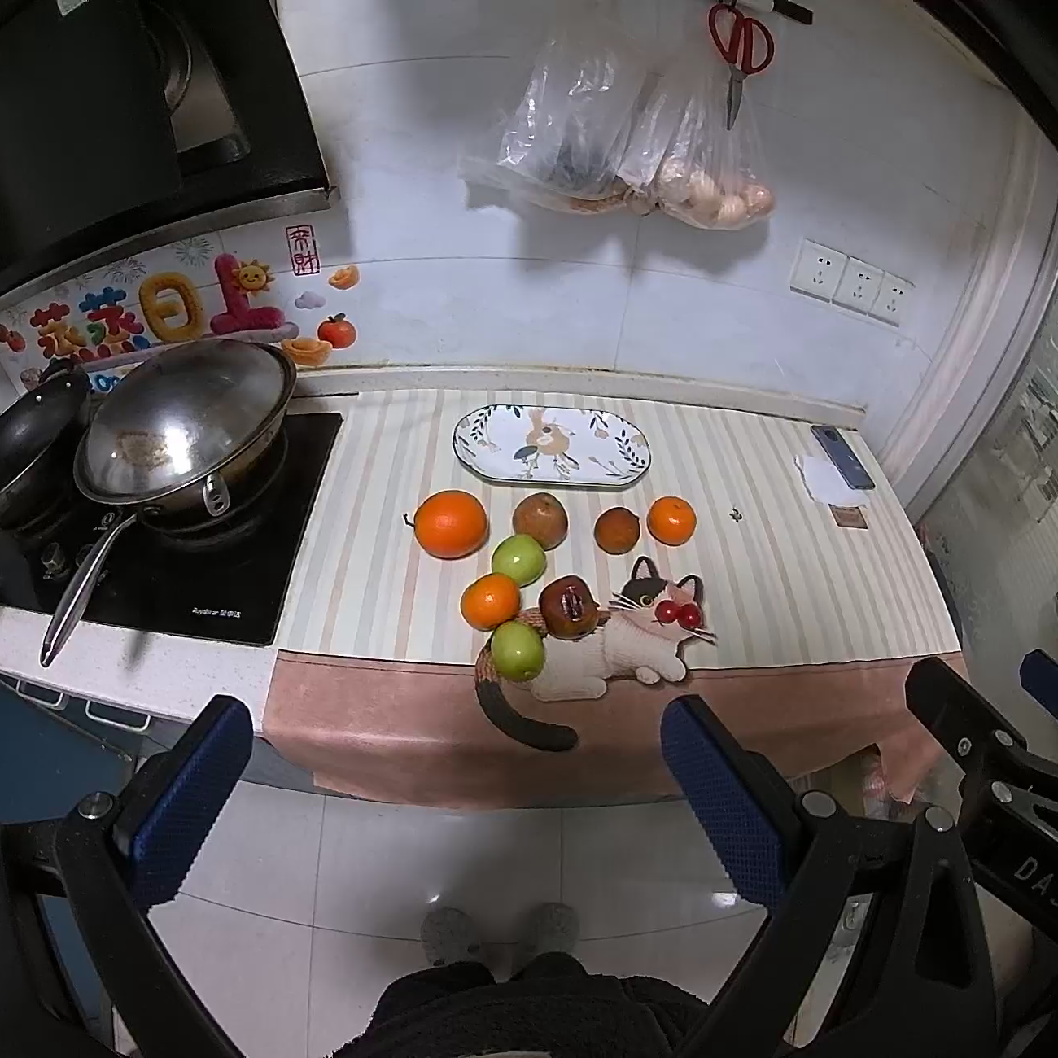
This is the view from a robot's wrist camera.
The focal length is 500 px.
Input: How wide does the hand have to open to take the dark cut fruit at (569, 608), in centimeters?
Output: 5.6 cm
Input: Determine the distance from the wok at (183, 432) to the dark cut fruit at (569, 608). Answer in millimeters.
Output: 470 mm
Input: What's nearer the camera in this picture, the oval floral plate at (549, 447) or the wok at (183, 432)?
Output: the wok
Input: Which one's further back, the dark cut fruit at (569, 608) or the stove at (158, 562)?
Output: the stove
